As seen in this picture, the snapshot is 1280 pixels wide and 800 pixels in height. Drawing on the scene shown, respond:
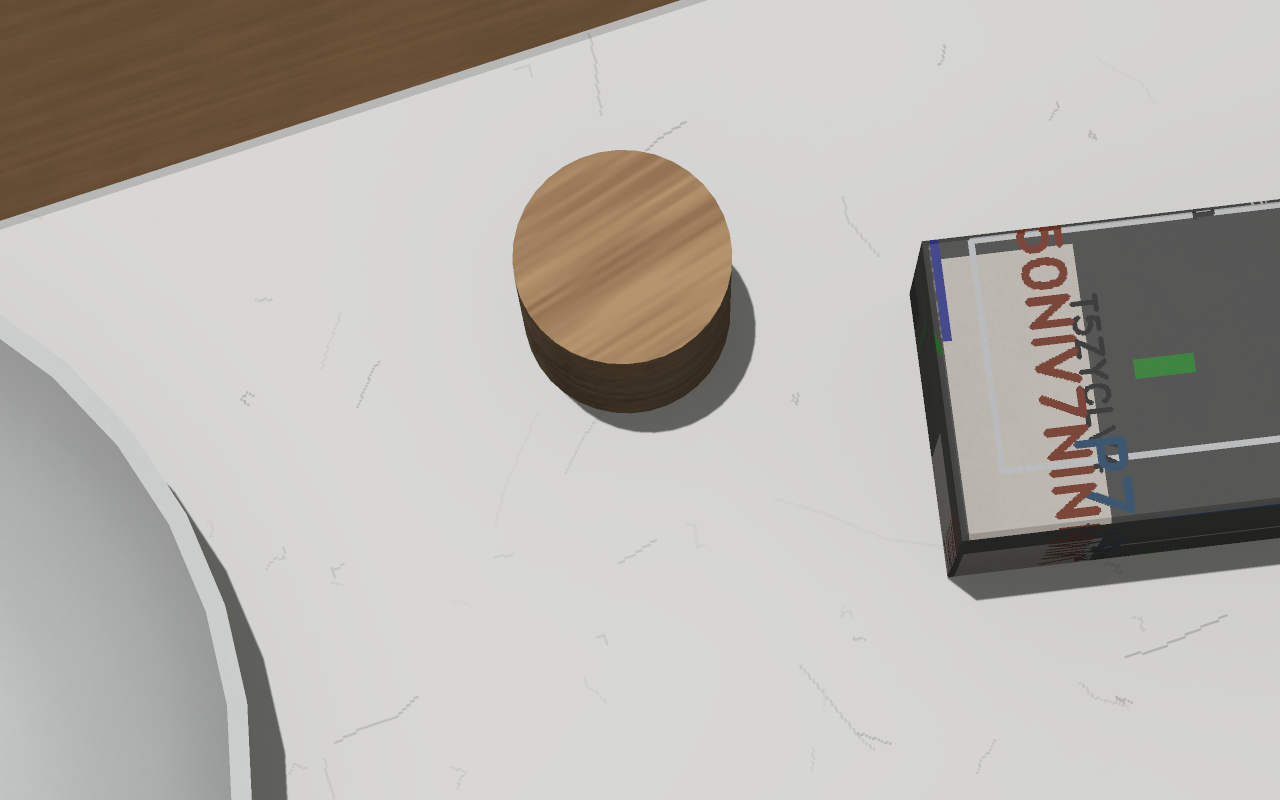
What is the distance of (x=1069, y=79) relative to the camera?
63.0 cm

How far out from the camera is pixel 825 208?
62.7 cm

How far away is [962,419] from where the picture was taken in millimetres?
582

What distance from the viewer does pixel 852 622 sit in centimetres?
61.4

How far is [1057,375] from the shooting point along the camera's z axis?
583mm

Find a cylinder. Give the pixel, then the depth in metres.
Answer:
[624, 280], 0.586 metres

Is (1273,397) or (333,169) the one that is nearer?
(1273,397)

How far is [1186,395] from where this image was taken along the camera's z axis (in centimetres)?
58.2

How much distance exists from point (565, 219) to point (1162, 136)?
104 mm

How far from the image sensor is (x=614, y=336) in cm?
58.4

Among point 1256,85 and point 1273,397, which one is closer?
point 1273,397

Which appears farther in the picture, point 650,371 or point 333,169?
point 333,169

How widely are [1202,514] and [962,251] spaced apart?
0.05 meters

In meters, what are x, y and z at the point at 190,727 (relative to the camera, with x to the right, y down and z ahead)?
(-0.067, 0.049, 0.587)

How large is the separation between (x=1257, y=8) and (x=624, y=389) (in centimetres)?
12.3

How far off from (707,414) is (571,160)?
4.7cm

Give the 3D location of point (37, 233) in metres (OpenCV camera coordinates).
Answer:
(-0.096, -0.027, 0.628)

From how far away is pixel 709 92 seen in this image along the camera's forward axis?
63.1 centimetres
